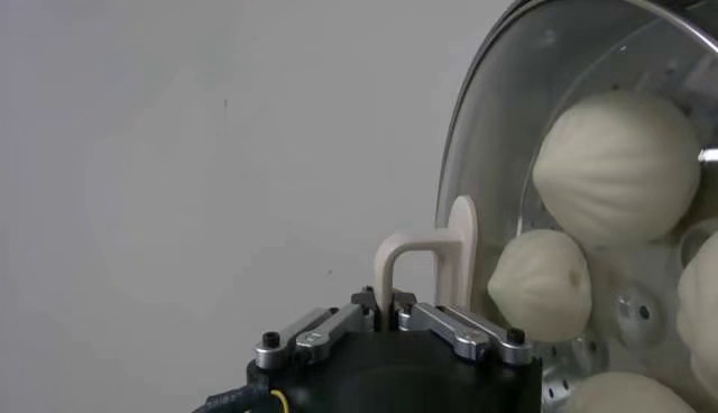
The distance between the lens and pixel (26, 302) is 19 inches.
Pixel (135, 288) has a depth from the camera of 20 inches.
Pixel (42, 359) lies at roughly 20 inches from the camera.
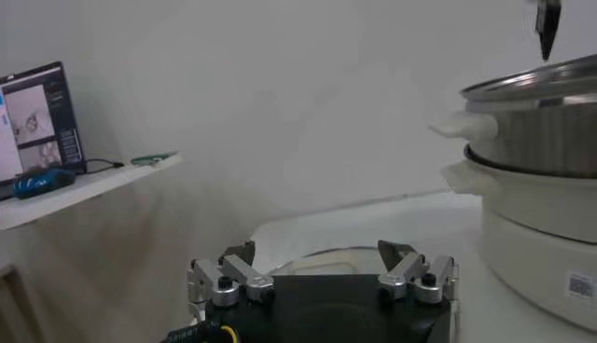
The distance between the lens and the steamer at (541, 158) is 10 inches.
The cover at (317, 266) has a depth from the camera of 14 inches.
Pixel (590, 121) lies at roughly 8 inches from the camera.
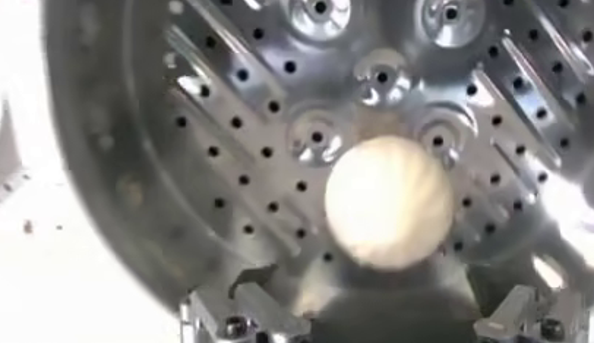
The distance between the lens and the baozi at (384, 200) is 10 inches.
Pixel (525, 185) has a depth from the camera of 11 inches.
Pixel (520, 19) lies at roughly 10 inches from the camera.
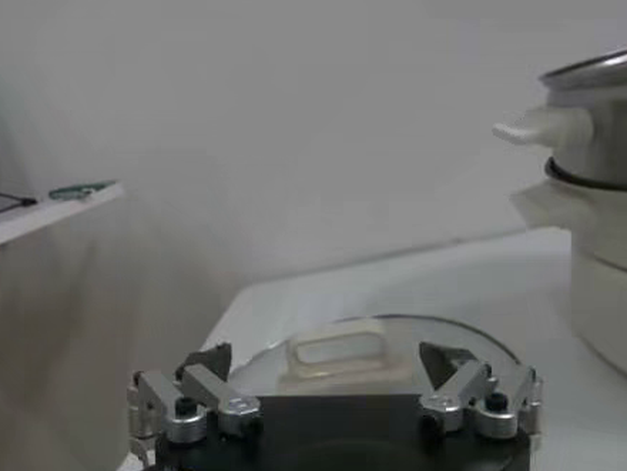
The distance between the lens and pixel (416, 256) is 28 inches.
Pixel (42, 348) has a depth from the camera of 35 inches.
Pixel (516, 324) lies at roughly 18 inches from the camera.
